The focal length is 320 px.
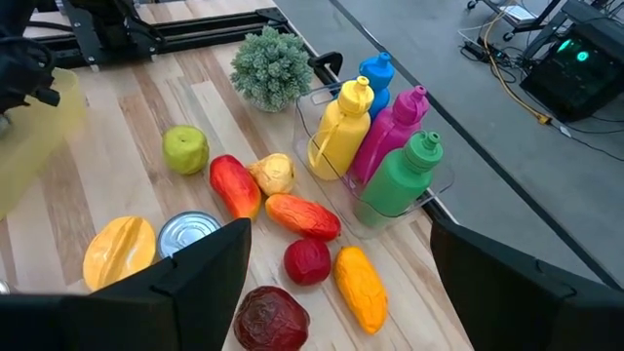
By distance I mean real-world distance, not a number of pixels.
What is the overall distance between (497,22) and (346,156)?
3.307 m

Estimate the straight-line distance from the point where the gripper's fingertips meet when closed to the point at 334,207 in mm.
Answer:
435

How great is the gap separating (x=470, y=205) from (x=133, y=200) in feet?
5.629

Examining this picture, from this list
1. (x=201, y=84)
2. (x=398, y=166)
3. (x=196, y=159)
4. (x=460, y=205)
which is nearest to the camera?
(x=398, y=166)

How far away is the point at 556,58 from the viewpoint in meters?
2.342

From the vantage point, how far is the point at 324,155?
0.495 metres

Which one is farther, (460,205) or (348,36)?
(348,36)

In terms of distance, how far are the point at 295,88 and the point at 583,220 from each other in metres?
2.150

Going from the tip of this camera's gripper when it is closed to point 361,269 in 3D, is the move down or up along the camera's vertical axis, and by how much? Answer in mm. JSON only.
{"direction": "down", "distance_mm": 111}

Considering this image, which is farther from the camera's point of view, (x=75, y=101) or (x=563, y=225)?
(x=563, y=225)

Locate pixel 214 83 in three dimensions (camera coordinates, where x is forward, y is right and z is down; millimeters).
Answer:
(646, -199, -191)

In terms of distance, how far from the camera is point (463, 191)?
5.879 feet

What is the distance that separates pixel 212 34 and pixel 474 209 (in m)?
1.602

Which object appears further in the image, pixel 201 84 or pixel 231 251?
pixel 201 84

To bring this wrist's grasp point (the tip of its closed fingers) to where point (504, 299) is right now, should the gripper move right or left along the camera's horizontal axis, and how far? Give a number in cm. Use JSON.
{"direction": "right", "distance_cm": 3.3}

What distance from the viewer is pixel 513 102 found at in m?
2.388

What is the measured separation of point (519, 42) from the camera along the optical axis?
287.5 cm

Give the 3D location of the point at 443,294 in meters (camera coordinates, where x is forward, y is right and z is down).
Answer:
(0.499, 0.209, 0.187)

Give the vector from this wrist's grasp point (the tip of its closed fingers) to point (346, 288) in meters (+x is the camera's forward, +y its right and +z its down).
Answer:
(0.329, 0.039, 0.135)

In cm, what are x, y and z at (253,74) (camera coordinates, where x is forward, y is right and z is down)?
(53.3, -9.8, -17.2)

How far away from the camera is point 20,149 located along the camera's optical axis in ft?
1.409

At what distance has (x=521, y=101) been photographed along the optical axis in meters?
2.408

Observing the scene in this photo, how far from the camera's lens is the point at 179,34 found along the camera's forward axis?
702mm

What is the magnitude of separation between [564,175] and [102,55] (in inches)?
99.49

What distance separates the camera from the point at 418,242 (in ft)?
1.778

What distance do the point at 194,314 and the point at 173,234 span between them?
1.305ft

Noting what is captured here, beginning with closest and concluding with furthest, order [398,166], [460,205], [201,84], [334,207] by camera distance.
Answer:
1. [398,166]
2. [334,207]
3. [201,84]
4. [460,205]
